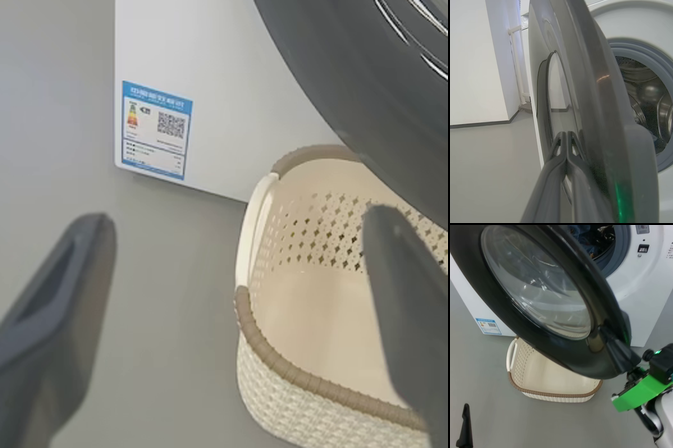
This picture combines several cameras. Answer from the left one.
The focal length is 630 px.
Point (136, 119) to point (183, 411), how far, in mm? 250 millimetres
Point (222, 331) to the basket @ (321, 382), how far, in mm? 165 millimetres
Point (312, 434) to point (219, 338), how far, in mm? 124 millimetres
